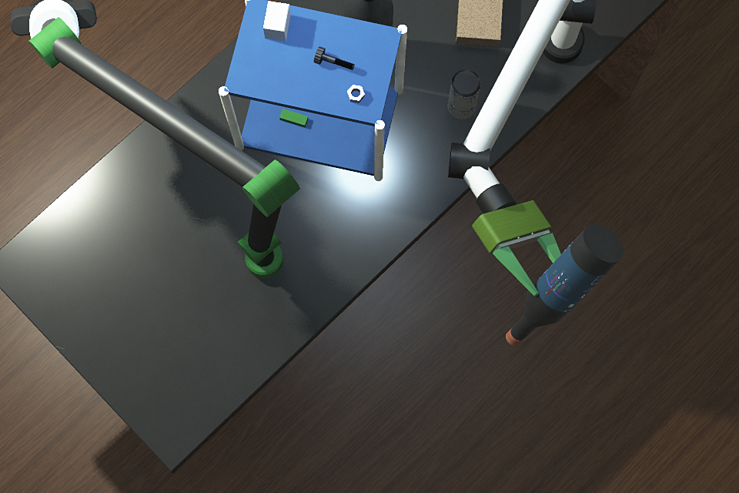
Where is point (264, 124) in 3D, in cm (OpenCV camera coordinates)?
(-19.9, -23.1, 262.7)

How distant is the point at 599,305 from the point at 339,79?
1.126 meters

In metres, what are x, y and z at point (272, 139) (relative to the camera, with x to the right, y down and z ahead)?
(-0.182, -0.201, 2.619)

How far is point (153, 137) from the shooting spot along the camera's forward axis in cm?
263.5

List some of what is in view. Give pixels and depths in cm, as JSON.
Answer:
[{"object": "block", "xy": [276, 21], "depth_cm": 231.5}, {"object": "bolt", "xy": [330, 59], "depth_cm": 232.7}]

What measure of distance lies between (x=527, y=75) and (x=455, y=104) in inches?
7.69

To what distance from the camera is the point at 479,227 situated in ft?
7.782

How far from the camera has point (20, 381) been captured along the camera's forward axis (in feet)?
10.389

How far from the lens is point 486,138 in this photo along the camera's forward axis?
2.427 meters

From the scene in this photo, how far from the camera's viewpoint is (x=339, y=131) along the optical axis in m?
2.623

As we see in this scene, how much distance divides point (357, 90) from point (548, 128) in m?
1.077

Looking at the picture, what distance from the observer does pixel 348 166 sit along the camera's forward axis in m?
2.607

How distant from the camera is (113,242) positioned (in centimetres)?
258.7

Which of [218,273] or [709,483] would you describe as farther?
[709,483]

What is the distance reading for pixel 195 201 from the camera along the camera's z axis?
2605 mm

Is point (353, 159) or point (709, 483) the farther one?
point (709, 483)

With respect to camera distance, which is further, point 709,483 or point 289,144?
point 709,483

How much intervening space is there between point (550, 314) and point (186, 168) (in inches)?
29.73
